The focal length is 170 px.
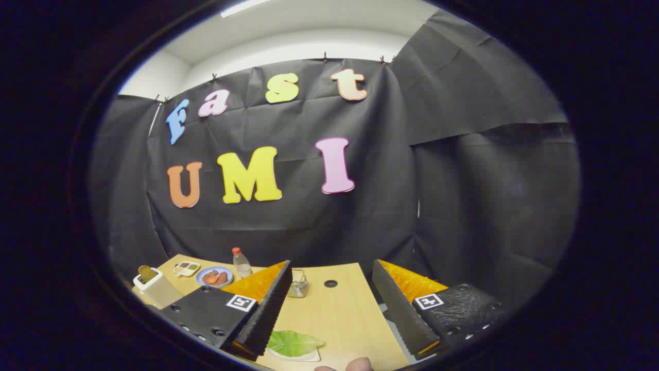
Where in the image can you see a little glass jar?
(298,285)

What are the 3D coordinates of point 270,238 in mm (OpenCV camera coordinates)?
(-336, 299, 784)

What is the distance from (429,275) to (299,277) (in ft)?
2.11

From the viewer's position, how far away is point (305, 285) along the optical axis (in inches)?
19.39

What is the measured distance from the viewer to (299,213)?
80.0cm

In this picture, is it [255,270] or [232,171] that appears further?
[232,171]

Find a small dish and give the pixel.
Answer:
(186, 267)

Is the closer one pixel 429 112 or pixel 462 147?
pixel 462 147

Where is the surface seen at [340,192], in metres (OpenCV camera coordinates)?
(0.027, 0.021, 0.810)

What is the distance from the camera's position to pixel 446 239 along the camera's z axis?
567 mm

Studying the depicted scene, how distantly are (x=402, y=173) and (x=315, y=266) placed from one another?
742 mm

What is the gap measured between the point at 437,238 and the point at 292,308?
0.69 metres

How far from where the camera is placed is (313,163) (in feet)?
2.59

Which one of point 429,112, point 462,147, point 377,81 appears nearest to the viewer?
point 462,147

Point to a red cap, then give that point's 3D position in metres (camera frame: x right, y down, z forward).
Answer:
[236,251], at (-0.345, 0.252, 0.471)

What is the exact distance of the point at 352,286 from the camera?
1.688ft

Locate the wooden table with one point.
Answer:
(339, 314)

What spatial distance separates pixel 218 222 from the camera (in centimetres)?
74.6

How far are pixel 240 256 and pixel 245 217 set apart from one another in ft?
1.10

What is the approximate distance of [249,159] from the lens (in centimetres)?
76.1

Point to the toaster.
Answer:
[154, 286]

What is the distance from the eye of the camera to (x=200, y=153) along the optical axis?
0.72 meters

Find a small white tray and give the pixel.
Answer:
(308, 357)
